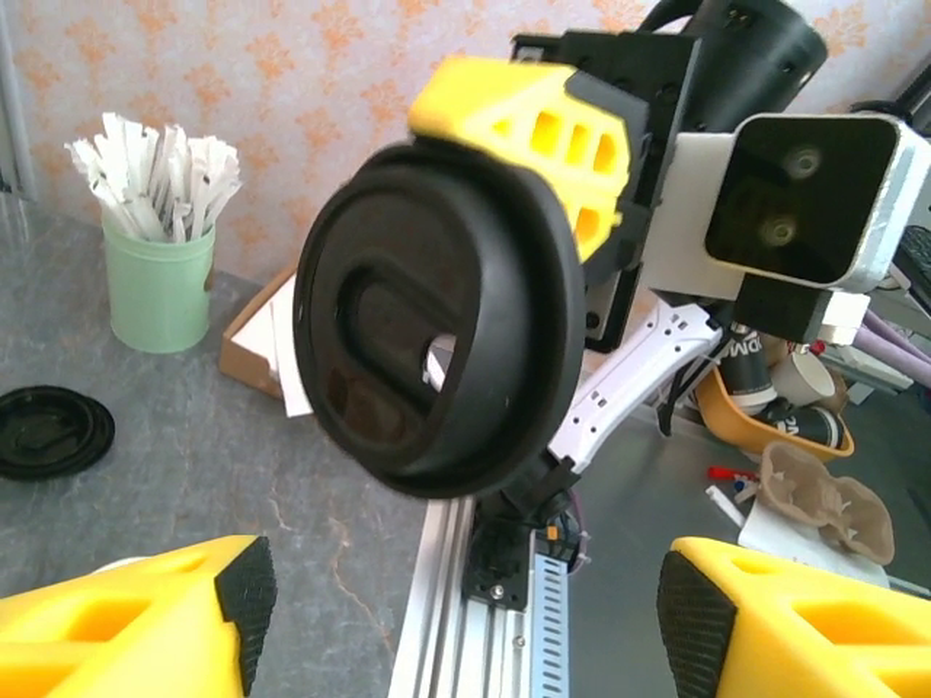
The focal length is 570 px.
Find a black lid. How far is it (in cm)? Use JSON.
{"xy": [56, 429], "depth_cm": 51.9}
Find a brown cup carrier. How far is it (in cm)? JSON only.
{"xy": [841, 508], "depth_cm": 76.1}
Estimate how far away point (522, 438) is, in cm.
12.3
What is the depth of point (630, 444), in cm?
83.3
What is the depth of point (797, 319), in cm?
15.9
